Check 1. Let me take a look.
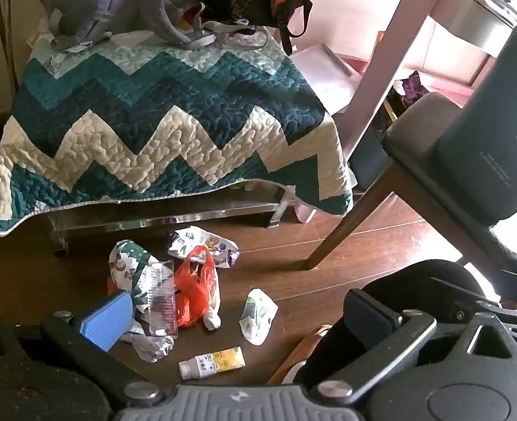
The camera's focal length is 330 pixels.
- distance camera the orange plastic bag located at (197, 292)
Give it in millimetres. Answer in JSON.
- {"result_mm": 667}
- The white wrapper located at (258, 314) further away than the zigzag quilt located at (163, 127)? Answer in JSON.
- {"result": true}
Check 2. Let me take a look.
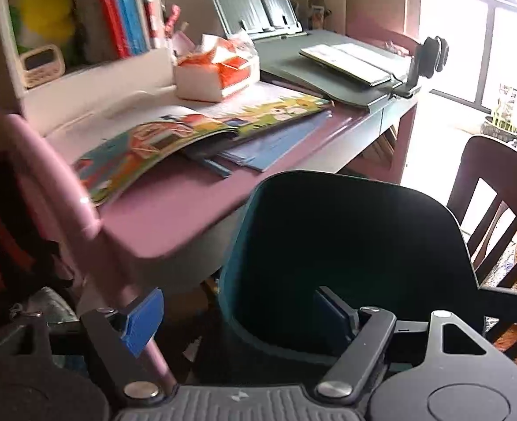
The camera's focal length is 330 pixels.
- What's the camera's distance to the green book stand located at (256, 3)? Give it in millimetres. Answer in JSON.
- {"result_mm": 745}
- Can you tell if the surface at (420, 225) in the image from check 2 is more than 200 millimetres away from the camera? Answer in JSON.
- {"result": true}
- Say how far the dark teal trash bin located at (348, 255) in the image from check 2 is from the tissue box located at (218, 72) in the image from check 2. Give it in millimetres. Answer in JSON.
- {"result_mm": 307}
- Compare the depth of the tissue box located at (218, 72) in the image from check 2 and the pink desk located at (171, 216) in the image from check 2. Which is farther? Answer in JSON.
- {"result": "tissue box"}
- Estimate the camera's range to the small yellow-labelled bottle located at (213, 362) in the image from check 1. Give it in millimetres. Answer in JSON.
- {"result_mm": 626}
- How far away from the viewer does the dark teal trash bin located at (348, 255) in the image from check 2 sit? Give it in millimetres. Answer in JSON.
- {"result_mm": 395}
